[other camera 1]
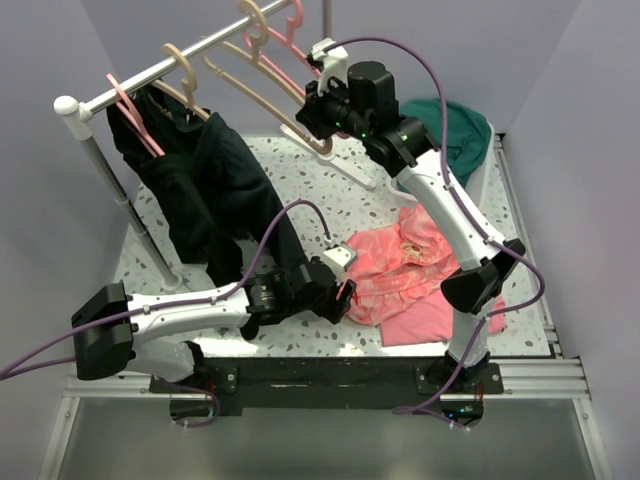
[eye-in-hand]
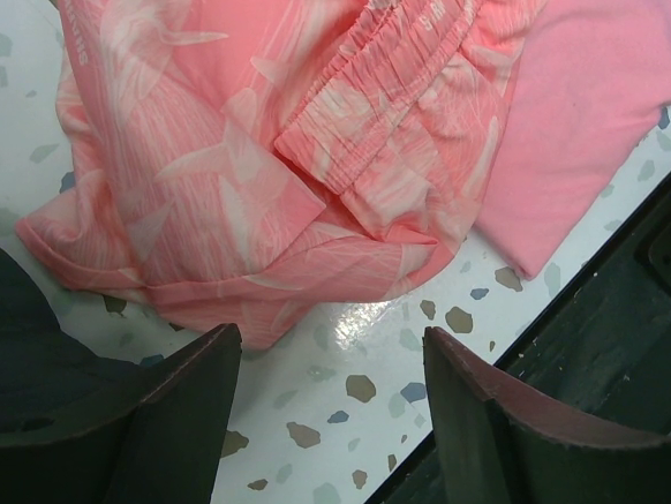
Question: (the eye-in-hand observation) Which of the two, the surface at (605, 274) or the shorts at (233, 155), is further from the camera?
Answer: The surface at (605, 274)

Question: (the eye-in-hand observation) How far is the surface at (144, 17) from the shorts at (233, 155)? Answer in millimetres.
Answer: 58 mm

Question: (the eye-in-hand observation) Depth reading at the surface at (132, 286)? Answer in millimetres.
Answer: 218 mm

